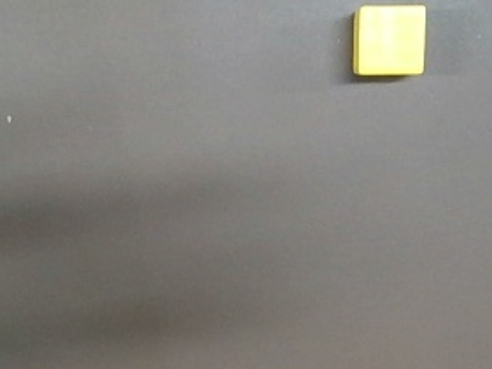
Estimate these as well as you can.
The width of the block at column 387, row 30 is 0.053 m.
